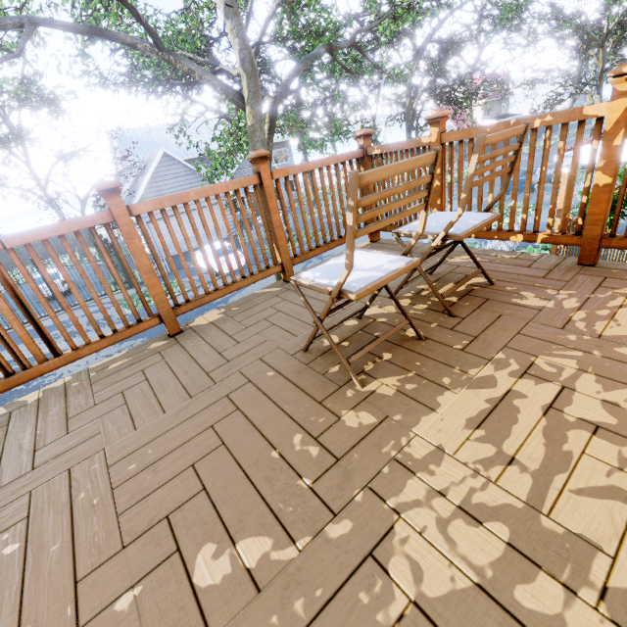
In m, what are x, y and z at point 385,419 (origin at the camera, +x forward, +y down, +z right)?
(1.30, 0.44, 0.30)

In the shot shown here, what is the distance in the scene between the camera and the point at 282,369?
5.72 feet

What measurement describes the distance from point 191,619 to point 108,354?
12800mm

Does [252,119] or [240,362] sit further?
[252,119]

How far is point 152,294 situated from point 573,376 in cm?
244

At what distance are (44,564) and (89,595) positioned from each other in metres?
0.25

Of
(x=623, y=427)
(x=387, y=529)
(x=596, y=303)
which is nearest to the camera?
(x=387, y=529)

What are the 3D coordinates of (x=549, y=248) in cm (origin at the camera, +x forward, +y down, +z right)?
(1082, -225, 813)

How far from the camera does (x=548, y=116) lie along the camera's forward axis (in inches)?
76.2

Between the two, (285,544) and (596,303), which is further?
(596,303)

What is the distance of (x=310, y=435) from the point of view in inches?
51.3

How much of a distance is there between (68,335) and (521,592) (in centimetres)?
248

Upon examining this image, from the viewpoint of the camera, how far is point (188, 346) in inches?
86.6

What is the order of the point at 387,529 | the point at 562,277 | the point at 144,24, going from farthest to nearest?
the point at 144,24, the point at 562,277, the point at 387,529

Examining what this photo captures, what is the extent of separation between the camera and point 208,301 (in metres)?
2.49

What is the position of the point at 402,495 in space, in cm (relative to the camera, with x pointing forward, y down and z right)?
(102, 59, 29)

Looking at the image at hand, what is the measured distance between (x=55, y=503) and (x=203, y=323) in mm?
1412

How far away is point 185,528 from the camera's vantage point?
3.48ft

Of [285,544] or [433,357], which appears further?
[433,357]

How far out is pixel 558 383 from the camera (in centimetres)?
129

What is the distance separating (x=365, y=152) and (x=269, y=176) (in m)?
1.13

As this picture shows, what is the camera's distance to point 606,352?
4.56 ft

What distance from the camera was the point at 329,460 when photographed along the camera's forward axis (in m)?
1.18
